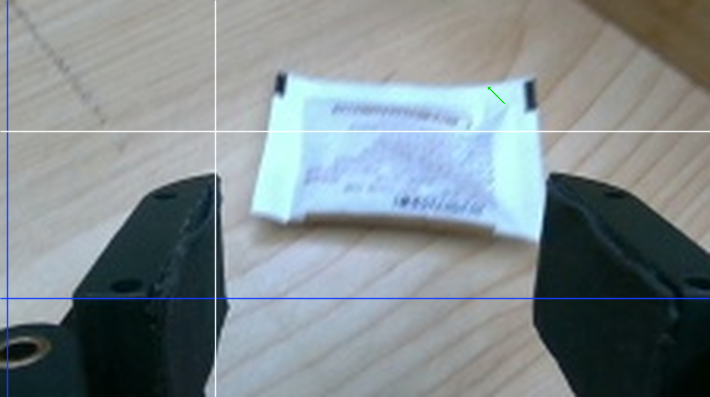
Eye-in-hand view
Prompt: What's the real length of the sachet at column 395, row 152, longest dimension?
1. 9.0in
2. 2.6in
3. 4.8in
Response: 2

